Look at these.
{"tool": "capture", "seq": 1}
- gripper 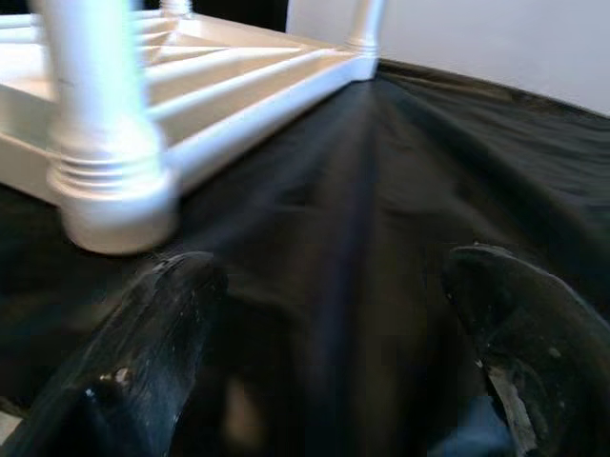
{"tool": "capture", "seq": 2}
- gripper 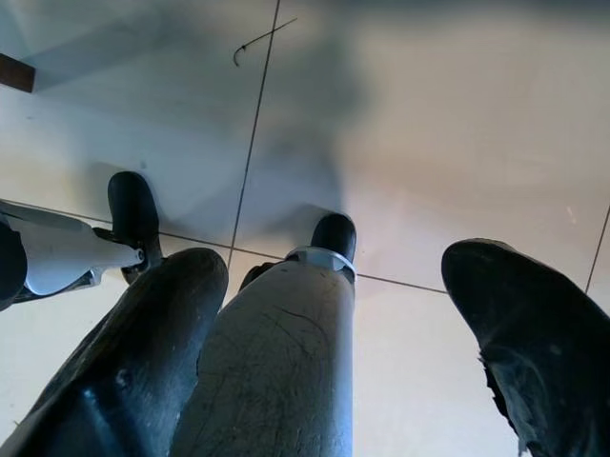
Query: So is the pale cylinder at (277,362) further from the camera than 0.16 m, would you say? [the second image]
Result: nope
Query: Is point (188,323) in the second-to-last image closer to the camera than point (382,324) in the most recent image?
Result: yep
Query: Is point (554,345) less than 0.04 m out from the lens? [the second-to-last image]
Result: nope
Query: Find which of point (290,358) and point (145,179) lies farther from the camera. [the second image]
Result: point (145,179)
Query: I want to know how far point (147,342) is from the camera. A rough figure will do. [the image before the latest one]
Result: 0.07 m
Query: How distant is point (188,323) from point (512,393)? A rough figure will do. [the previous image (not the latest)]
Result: 0.06 m
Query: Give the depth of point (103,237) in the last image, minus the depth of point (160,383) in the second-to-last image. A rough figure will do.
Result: 0.46 m
